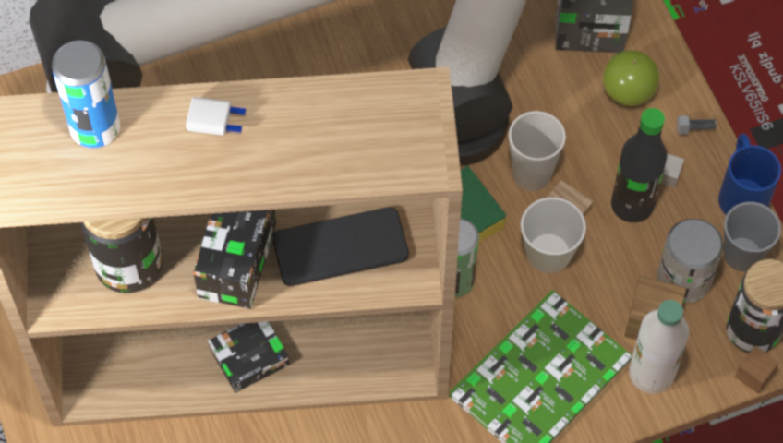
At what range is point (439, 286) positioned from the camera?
228.6cm

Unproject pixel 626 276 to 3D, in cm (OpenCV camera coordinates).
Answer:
(31.6, 7.4, 261.7)

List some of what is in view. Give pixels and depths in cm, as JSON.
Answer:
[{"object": "cup", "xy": [535, 149], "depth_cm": 267.8}, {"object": "bottle", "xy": [659, 348], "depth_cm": 241.8}]

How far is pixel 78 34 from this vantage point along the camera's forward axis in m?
2.280

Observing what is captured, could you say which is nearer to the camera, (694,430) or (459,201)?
(459,201)

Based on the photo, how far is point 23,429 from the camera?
98.97 inches

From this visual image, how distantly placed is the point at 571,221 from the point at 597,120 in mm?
200

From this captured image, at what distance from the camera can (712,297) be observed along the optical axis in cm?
260.3

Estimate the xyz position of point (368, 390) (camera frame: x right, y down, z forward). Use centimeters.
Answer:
(-2.9, 22.0, 252.5)

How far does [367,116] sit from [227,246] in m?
0.268

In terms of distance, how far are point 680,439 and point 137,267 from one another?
132.0cm

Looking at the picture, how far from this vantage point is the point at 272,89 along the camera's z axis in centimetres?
208.5

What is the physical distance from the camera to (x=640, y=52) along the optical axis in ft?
8.888

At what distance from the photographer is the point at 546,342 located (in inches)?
100.66

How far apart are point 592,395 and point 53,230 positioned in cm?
72.7

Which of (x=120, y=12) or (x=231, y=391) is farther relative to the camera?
(x=231, y=391)

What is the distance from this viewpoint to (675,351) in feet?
7.946

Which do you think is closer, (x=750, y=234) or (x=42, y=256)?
(x=42, y=256)
